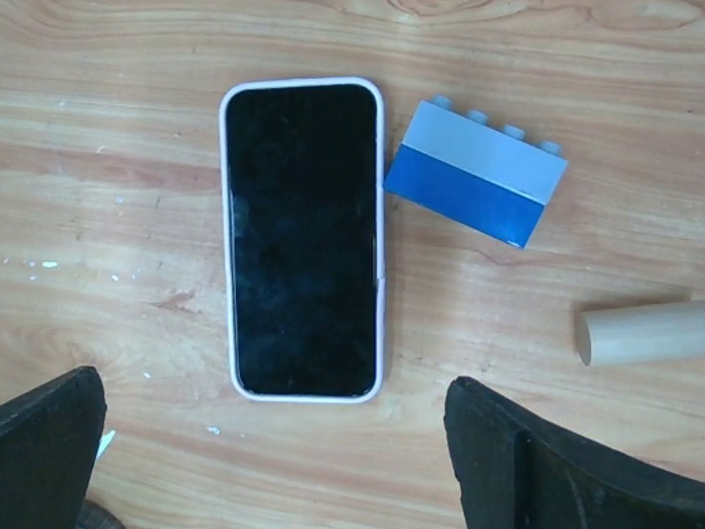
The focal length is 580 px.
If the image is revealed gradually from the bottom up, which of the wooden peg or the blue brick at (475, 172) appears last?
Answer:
the blue brick
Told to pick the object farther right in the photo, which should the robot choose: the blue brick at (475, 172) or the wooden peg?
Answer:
the wooden peg
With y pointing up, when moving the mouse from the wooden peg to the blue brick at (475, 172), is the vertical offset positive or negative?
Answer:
positive
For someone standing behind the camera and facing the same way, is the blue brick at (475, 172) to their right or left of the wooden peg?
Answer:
left
